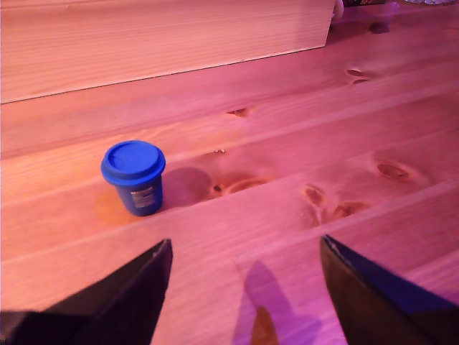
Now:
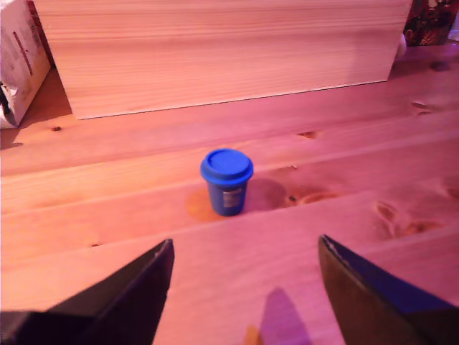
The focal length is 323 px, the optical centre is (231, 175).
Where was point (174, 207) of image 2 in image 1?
[82, 210]
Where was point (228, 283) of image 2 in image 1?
hidden
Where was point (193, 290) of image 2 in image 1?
hidden
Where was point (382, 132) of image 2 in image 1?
[316, 105]
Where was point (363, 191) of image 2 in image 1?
[292, 174]
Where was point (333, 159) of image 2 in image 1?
[264, 140]
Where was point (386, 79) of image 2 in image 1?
[323, 44]
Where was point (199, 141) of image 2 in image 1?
[116, 127]
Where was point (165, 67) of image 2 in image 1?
[69, 42]
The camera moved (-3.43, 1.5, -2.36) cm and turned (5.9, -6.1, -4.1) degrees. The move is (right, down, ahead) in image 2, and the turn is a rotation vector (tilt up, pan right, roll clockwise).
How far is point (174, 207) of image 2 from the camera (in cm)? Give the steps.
Match in image 1: (82, 210)
Lens distortion: small
With the camera's turn undone = (82, 210) rotated by (-5.9, 6.1, 4.1) degrees = (117, 233)
Disparity in x = 117 - 174 = -57 px
Pixels from centre = 117 - 231 = -114 px
Depth = (focal length * move right - pixels from centre * move ahead) / disparity = (323 * (-3.43) - (-114) * (-2.36)) / (-57) = (-1107.89 - 269.04) / (-57) = -1376.93 / (-57) = 24.2 cm
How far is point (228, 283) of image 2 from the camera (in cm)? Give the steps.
Match in image 1: hidden, so can't triangulate
Depth: about 19.5 cm
